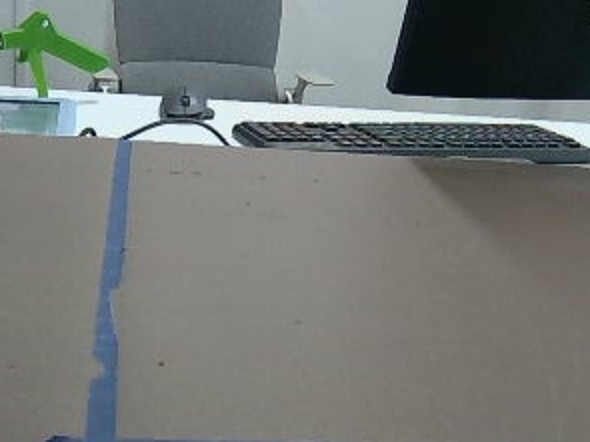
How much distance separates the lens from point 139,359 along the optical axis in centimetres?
34.7

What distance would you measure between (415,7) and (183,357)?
1.485ft

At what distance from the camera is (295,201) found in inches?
22.24

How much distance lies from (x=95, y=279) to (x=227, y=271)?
65mm

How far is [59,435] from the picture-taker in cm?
29.0

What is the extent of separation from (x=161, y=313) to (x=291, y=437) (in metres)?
0.104

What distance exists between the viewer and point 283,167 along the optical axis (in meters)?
0.636

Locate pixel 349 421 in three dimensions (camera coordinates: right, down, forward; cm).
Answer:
(1.9, 7.0, 32.2)

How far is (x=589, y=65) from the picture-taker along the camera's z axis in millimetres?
821

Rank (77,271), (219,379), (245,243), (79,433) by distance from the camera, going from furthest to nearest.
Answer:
(245,243), (77,271), (219,379), (79,433)

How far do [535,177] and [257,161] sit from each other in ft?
0.662

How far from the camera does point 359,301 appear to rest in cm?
42.9

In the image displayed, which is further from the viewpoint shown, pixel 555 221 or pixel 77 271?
pixel 555 221

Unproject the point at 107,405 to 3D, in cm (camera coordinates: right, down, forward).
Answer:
(-6.5, 6.4, 31.3)

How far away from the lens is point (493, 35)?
0.762 metres

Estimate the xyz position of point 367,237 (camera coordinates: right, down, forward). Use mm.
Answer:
(39, 9, 514)

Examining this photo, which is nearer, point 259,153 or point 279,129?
point 259,153

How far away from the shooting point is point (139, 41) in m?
2.326

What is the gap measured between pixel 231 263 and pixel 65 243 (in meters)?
0.084

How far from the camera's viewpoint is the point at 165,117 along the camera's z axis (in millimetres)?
1214

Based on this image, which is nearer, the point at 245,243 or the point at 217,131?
the point at 245,243

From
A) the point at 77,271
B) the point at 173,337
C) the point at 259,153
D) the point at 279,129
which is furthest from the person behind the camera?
the point at 279,129

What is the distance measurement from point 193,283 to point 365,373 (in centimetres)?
10.3
